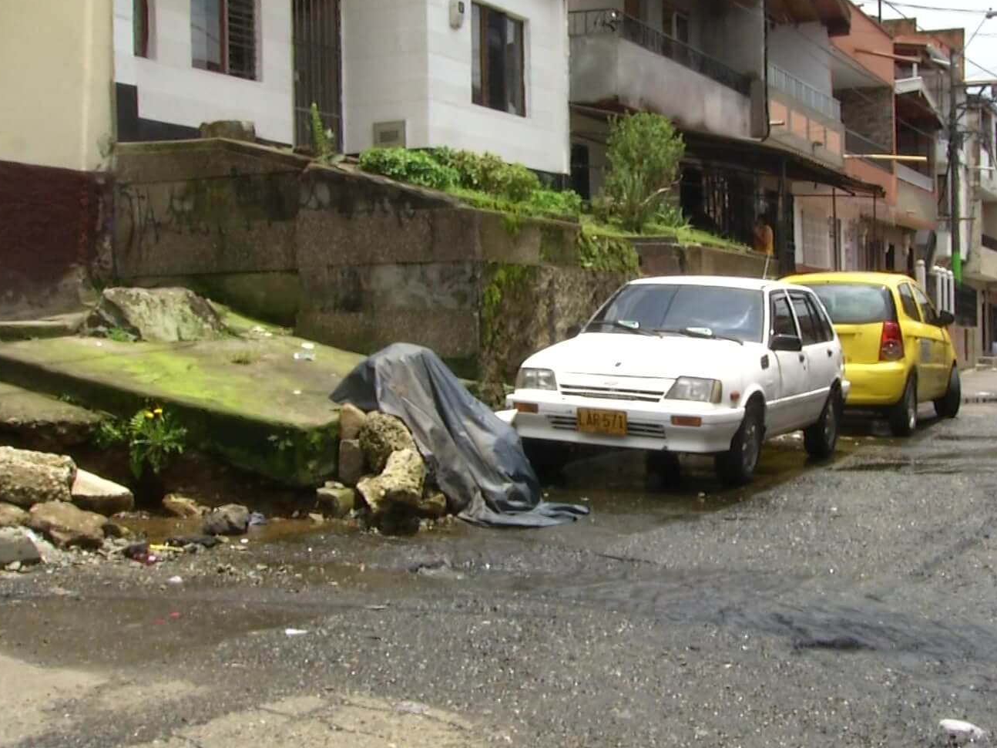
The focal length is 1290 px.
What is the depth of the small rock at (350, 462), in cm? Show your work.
Opposite edges: (351, 439), (351, 486)
Real span ~ 31.1 cm
Span in the image = 486 - 439 = 47 px
Depth = focal length * real span / span in the image = 1290 * 31.1 / 47 = 853.6 cm
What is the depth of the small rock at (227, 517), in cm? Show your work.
Opposite edges: (203, 518), (251, 519)
Real span ~ 28.1 cm
Span in the image = sqrt((251 - 203)**2 + (519 - 518)**2) = 48 px
Depth = focal length * real span / span in the image = 1290 * 28.1 / 48 = 755.2 cm
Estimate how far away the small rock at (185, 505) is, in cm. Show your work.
Opposite edges: (162, 499), (204, 514)
Real span ~ 27.4 cm
Span in the image = sqrt((204 - 162)**2 + (514 - 499)**2) = 45 px
Depth = focal length * real span / span in the image = 1290 * 27.4 / 45 = 785.5 cm
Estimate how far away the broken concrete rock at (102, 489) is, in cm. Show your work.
Opposite edges: (72, 484), (132, 508)
Real span ~ 37.9 cm
Span in the image = sqrt((132 - 72)**2 + (508 - 484)**2) = 65 px
Depth = focal length * real span / span in the image = 1290 * 37.9 / 65 = 752.2 cm
